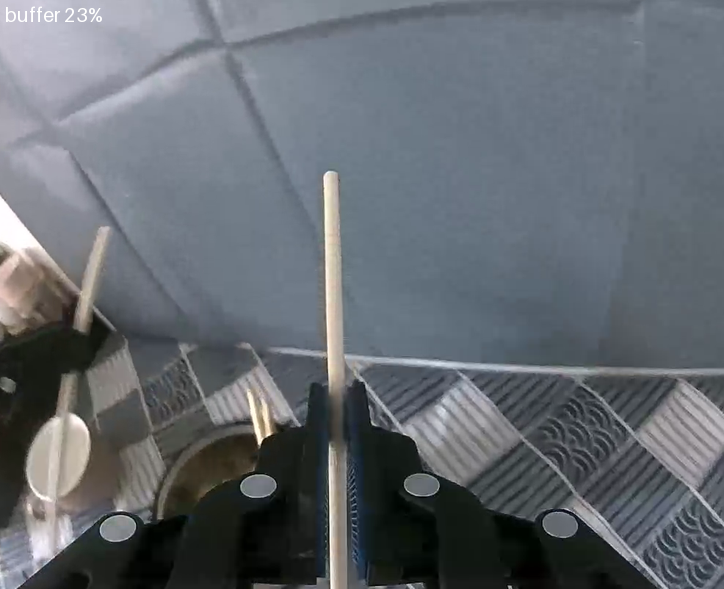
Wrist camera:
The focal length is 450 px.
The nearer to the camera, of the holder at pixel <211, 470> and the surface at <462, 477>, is the holder at pixel <211, 470>.
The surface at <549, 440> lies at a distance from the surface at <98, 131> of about 431 millimetres.
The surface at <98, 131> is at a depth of 275 millimetres.
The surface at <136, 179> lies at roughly 308 millimetres from the camera.
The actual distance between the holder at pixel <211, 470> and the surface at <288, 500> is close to 192 millimetres.
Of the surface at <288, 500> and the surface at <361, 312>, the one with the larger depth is the surface at <361, 312>.
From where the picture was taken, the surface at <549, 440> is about 344 millimetres away.
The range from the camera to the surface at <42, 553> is 354 millimetres.
